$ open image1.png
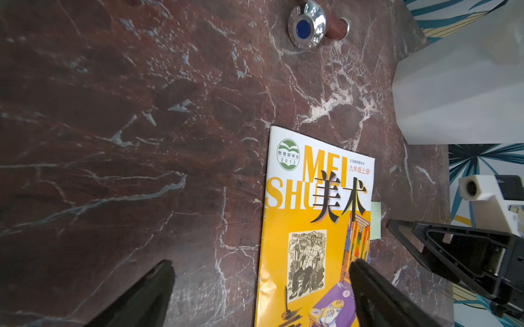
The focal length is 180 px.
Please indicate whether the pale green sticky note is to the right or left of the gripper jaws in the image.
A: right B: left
A
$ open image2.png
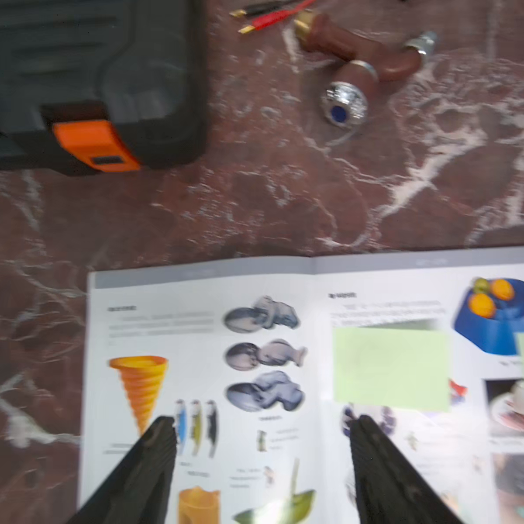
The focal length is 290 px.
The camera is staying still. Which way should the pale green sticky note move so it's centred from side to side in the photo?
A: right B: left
B
